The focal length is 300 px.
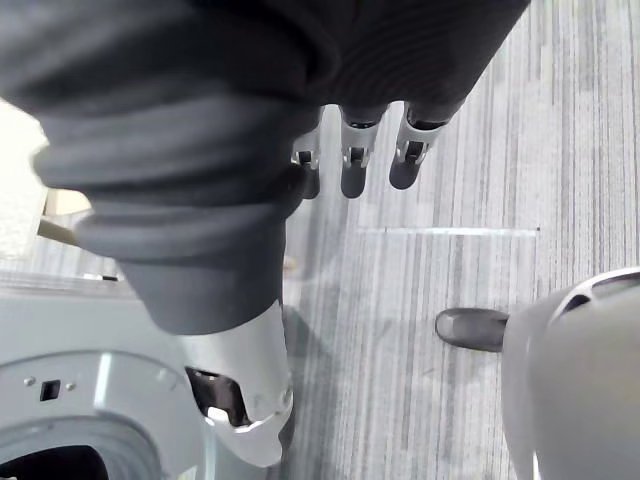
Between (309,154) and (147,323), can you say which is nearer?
(309,154)

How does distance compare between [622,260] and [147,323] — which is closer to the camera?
[147,323]

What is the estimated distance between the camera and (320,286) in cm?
65.4

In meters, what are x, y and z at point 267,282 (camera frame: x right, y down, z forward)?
(-0.009, 0.006, 0.063)

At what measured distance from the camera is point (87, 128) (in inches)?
1.75

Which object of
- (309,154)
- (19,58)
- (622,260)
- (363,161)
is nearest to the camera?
(19,58)

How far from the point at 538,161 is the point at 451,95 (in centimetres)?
58.6

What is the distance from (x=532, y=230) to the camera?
52.8 cm

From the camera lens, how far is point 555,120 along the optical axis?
54.2cm

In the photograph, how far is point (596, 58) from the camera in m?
0.531

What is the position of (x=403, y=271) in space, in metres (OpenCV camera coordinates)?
(0.180, 0.038, 0.593)

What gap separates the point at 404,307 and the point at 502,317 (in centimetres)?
16.0

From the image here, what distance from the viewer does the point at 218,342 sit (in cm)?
6.2

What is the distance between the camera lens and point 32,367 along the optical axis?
10.16 inches

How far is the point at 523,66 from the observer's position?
0.576 meters

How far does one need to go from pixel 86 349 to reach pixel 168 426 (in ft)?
0.539

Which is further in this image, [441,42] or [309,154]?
[309,154]

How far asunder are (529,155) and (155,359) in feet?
2.254

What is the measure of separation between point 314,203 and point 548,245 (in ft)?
1.468

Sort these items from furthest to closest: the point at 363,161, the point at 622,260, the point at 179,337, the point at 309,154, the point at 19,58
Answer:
the point at 622,260 → the point at 363,161 → the point at 309,154 → the point at 179,337 → the point at 19,58

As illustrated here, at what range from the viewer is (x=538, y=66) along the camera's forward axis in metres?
0.567

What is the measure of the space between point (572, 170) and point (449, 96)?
0.596m

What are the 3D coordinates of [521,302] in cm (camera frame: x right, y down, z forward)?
(35.7, 8.6, 51.4)
